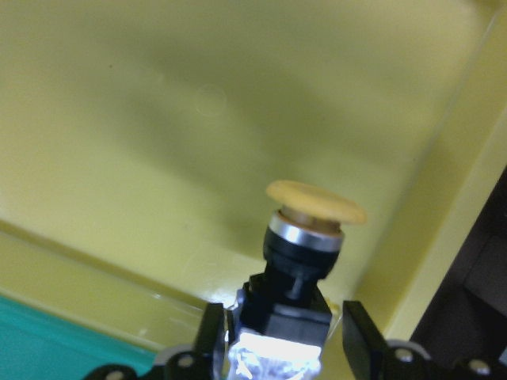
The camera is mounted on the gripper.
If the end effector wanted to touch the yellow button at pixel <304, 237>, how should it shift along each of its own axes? Shift 7 mm right, 42 mm up and 13 mm back.
